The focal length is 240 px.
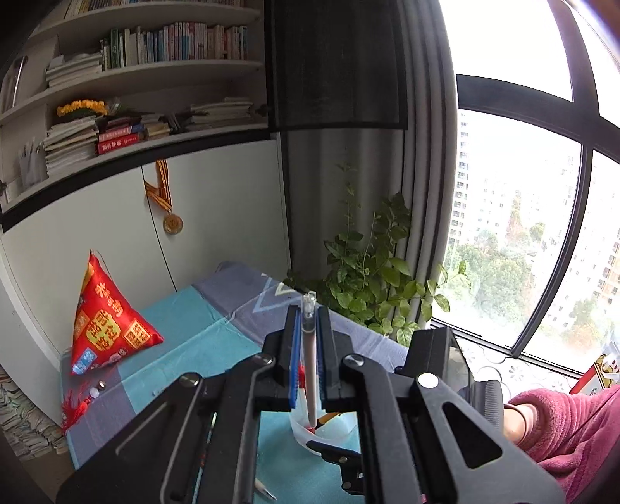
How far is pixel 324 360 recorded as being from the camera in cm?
8.6

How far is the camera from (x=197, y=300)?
1.591ft

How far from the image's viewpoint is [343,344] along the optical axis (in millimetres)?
96

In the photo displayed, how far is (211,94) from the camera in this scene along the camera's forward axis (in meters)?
0.835

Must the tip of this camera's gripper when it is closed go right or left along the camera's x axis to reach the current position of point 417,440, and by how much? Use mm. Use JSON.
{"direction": "right", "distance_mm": 32}

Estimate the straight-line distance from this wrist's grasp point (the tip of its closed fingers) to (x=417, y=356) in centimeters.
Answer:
7.7

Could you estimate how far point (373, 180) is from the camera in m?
0.761

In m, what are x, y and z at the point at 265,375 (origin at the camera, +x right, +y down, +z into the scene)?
(-0.016, 0.043, 0.075)

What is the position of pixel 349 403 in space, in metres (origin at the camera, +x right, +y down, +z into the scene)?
(0.013, 0.051, 0.069)

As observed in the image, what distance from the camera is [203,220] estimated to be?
2.377 ft

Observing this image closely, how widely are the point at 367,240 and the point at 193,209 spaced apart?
1.969ft

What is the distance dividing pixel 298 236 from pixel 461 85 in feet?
3.118

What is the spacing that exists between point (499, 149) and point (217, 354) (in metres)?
1.013

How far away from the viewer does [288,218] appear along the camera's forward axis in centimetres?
106.7

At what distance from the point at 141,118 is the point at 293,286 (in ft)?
2.739

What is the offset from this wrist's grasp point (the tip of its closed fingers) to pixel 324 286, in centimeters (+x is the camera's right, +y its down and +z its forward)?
(4.4, 7.5, 64.5)

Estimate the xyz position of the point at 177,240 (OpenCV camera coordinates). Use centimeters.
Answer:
(-42.4, -3.9, 66.8)

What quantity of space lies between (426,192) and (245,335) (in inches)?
25.37

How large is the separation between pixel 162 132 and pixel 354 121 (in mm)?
612

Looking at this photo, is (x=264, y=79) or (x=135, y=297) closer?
(x=135, y=297)

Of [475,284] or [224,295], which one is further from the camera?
[475,284]

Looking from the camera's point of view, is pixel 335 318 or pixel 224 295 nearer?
pixel 335 318

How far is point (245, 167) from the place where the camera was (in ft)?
2.591

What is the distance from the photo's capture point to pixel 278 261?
106.9 cm

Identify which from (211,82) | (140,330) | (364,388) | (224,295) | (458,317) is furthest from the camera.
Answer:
(458,317)

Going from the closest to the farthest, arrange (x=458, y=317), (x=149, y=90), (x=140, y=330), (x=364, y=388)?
(x=364, y=388) < (x=140, y=330) < (x=149, y=90) < (x=458, y=317)

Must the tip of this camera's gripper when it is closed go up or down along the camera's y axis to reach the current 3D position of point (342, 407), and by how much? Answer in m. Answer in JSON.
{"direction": "down", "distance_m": 0.018}
